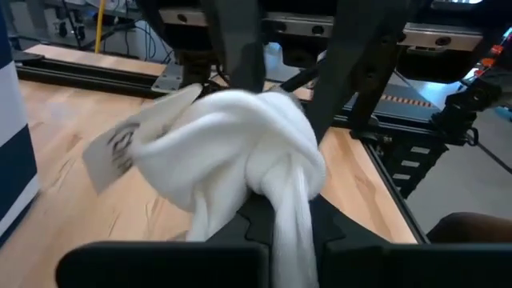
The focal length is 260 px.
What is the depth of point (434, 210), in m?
1.446
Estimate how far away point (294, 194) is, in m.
0.082
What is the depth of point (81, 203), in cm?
31.1
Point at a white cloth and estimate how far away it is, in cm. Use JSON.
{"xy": [237, 144], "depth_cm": 9.7}
